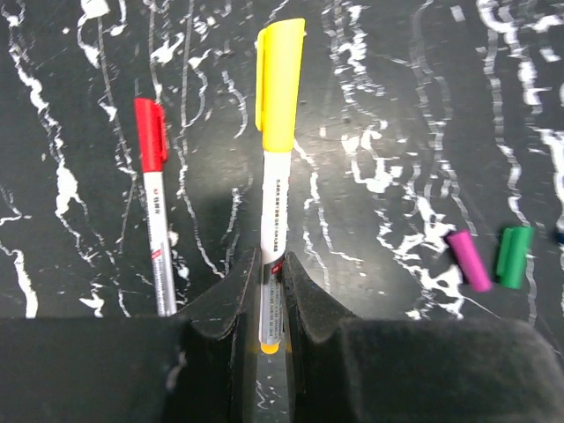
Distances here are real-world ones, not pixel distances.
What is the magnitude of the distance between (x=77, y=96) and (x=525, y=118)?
0.927 feet

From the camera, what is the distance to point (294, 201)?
0.216 meters

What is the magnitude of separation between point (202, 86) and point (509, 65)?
7.83 inches

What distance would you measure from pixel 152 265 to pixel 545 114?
27.4cm

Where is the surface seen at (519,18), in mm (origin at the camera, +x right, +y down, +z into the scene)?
(158, -127, 222)

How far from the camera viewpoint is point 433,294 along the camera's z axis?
0.228 metres

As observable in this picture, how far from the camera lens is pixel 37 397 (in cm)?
3.0

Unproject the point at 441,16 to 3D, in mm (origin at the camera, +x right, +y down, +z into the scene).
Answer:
(105, -125, 217)

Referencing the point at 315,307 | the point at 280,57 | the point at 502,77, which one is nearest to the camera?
the point at 315,307

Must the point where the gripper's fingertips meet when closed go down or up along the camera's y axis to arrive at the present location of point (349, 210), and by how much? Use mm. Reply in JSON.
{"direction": "up", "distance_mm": 21}

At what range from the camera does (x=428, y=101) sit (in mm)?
220

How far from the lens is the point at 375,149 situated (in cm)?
21.9

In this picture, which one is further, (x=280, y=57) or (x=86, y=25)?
(x=86, y=25)

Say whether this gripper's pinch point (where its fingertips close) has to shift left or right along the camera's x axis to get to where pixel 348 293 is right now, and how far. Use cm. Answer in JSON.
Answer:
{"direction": "right", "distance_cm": 4.9}

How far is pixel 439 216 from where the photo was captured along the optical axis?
0.739ft

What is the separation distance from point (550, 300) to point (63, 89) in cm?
34.3

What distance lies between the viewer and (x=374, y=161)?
0.718ft

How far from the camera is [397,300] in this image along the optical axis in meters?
0.226

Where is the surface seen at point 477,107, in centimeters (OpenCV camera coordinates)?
(13.1, -7.0, 22.3)

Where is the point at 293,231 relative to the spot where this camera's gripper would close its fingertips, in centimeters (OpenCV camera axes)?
(1.3, -0.8, 6.8)

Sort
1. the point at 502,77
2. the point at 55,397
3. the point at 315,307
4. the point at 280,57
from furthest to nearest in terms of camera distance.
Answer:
1. the point at 502,77
2. the point at 280,57
3. the point at 315,307
4. the point at 55,397

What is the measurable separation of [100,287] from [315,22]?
8.16 inches

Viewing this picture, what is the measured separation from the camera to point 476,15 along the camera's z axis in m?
0.219

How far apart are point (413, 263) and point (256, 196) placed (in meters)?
0.111

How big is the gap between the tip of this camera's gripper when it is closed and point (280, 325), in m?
0.032

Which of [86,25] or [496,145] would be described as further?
[496,145]
